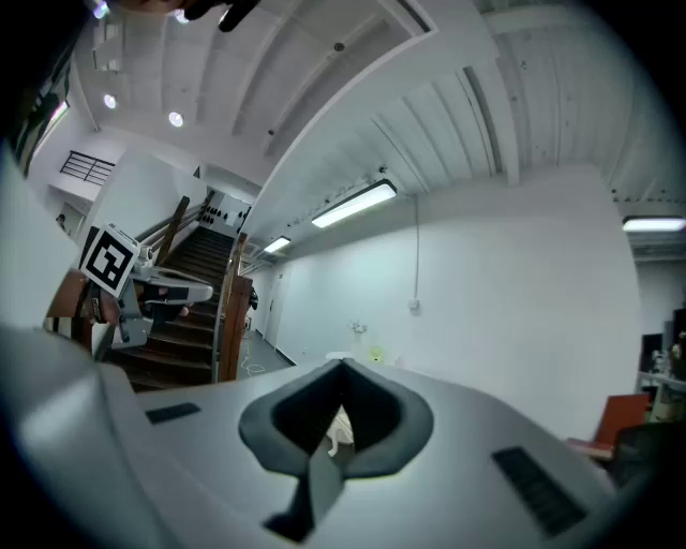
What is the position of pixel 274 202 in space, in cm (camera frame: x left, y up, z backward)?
(92.3, 96.8, -194.2)

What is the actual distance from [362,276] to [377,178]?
119.2 cm

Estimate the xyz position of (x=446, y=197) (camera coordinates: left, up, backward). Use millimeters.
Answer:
(-1113, 845, -1499)

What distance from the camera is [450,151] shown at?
1110mm

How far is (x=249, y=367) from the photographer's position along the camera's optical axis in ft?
7.01

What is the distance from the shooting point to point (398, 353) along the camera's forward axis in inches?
56.61

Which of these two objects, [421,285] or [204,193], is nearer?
[421,285]

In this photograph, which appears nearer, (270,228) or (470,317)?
(470,317)

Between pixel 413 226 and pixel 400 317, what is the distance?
3.367 ft

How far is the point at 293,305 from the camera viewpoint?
3204 millimetres

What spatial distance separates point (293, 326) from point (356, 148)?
2.98 meters

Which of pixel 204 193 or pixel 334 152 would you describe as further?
pixel 204 193

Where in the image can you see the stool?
(340, 429)

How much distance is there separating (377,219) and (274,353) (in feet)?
10.87

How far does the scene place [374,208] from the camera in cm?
219.9

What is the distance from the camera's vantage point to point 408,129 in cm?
102.8

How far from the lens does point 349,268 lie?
2.29 metres

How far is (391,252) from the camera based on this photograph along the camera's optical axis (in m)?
1.85
